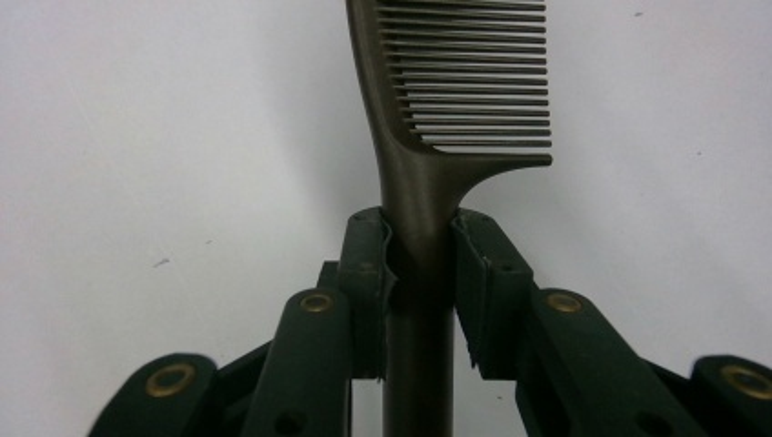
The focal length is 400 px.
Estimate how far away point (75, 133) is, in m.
0.157
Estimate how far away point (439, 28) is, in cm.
9.2
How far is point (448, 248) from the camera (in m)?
0.094
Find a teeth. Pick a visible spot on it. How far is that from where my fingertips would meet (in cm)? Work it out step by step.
Where the fingertips would meet: at (416, 248), depth ≈ 11.2 cm
Teeth: at (465, 51), depth ≈ 9.2 cm
Forward = object depth - fingertip depth = 9.2 - 11.2 = -2.0 cm
Right of the fingertips ≈ 1.0 cm
Down from the fingertips ≈ -4.7 cm
Distance = √(forward² + right² + down²) = √((-2.0)² + 1.0² + (-4.7)²) = 5.2 cm
